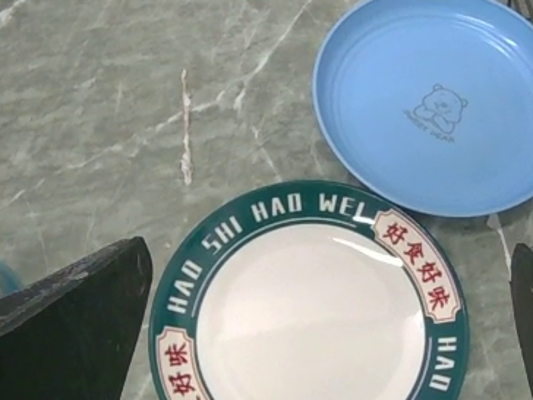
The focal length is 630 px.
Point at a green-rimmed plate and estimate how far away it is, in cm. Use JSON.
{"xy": [311, 314], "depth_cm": 41.9}
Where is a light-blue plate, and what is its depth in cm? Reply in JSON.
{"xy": [435, 98], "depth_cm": 49.3}
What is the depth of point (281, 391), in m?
0.395
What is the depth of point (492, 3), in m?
0.508
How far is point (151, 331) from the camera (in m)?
0.385
